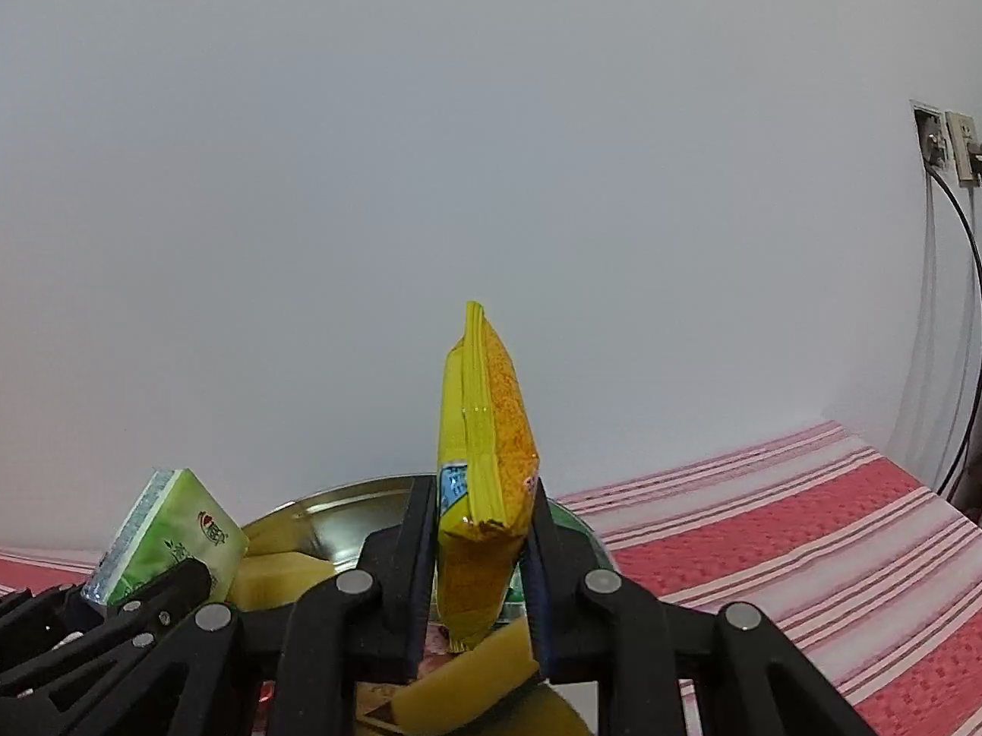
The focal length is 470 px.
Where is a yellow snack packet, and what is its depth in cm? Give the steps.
Location: (486, 443)
Edges: (438, 476), (537, 476)
Apparent size = 537 − 438 = 99 px
Actual size ≈ 2.1 cm
Depth = focal length × actual size / apparent size = 470 × 2.1 / 99 = 10.0 cm
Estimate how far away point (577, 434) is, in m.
0.401
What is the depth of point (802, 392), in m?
0.380
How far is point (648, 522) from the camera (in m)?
0.368
